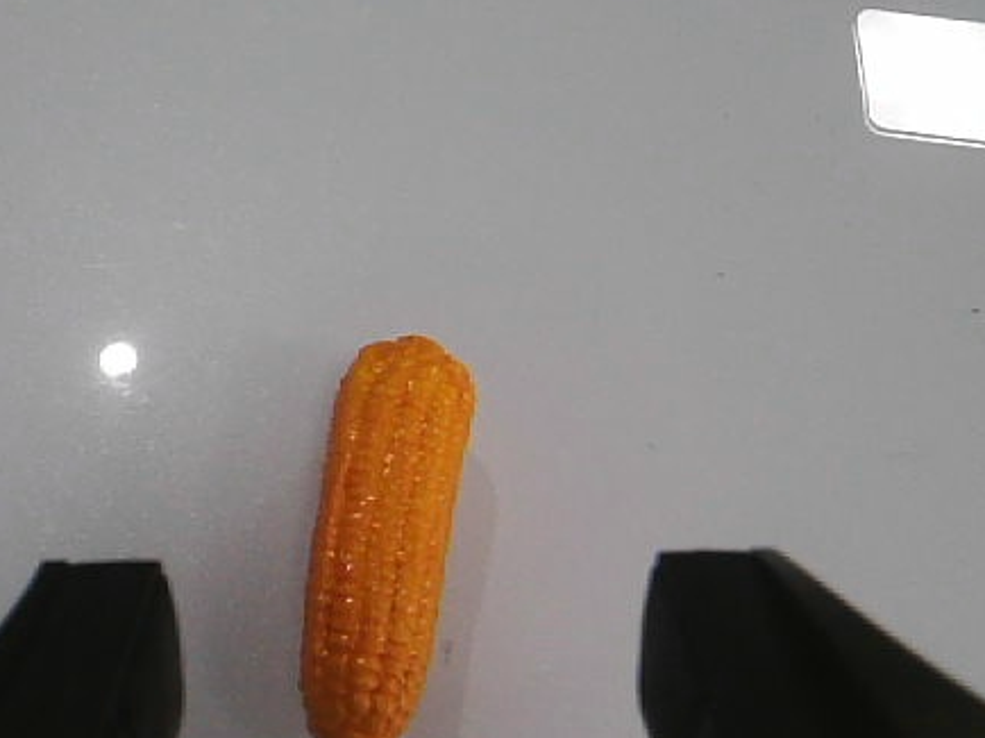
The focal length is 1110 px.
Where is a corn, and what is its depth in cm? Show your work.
Pixel: (407, 396)
Edges: (314, 545), (444, 567)
Size in the image = √((444 - 314)² + (567 - 545)²) = 132 px
Real size ≈ 4.0 cm
Distance from the camera = focal length · real size / size in the image = 1110 · 4.0 / 132 = 33.6 cm
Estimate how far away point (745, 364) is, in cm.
41.9
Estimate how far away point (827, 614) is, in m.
0.097
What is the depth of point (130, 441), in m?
0.390
